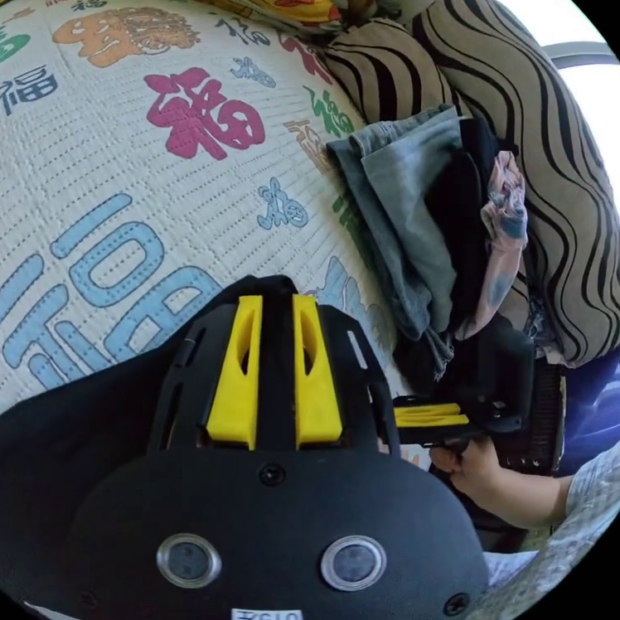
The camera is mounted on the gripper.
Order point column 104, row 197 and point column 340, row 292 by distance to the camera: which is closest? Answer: That would be point column 104, row 197.
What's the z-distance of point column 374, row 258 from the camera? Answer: Looks like 27.5 cm.
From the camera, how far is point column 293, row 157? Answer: I'd estimate 20.1 cm.
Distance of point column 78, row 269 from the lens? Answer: The camera is 8.2 cm from point column 78, row 269.
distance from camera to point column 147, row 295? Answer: I'd estimate 11.0 cm.
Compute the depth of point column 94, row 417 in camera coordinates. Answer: I'd estimate 8.4 cm.
